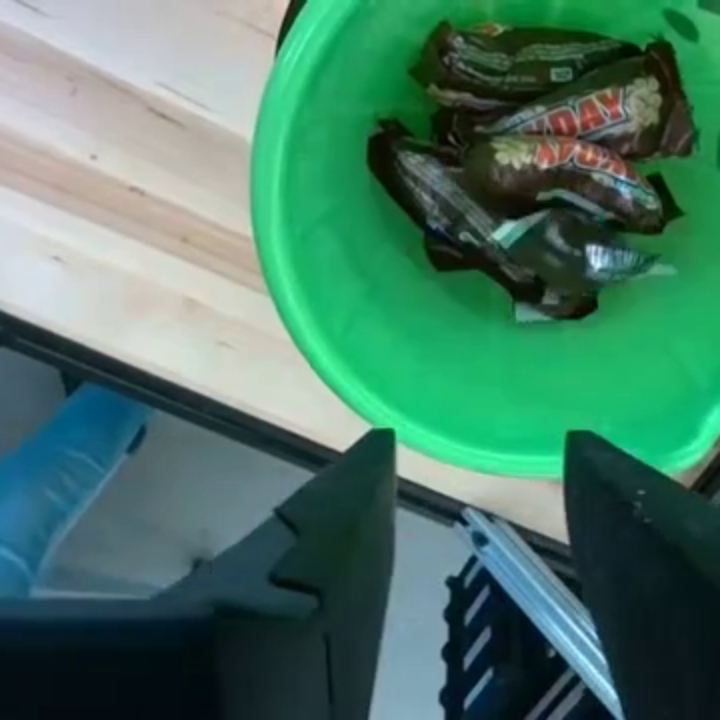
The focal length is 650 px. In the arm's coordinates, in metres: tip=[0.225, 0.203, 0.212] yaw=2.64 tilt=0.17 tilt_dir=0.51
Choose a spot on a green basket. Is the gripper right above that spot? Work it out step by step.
Green basket: pixel (569, 223)
Going straight down, the gripper lands at: (502, 215)
Error right in the image ≈ 0.024 m
Error up in the image ≈ -0.002 m
Image right, in the arm's axes = (cos(yaw), sin(yaw)) = (cos(2.64), sin(2.64)) = (-0.877, 0.481)
Image up, in the arm's axes = (-sin(yaw), cos(yaw)) = (-0.481, -0.877)
Move = error right × image right + error up × image up = 0.024 × (-0.877, 0.481) + (-0.002) × (-0.481, -0.877) = (-0.020, 0.013) m
Goal = tip + move = (0.225, 0.203) + (-0.020, 0.013) = (0.205, 0.216) m
Length of the move = √((-0.020)² + 0.013²) = 0.024 m
Lined up (within 0.02 m)? 0.024 ≥ 0.02, so no
